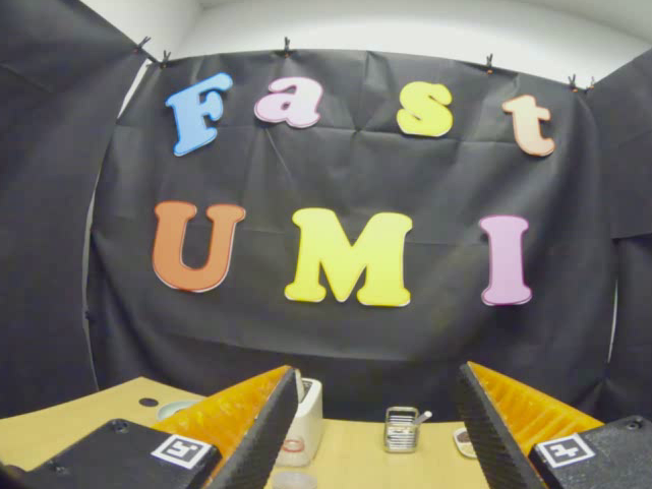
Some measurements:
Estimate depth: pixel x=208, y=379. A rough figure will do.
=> 0.90m.
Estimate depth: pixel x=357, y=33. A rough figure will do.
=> 1.25m.
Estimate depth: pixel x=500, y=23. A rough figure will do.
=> 1.19m.
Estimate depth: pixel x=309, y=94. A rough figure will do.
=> 1.11m.
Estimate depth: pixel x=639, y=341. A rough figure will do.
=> 0.63m.
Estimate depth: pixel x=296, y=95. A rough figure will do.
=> 1.11m.
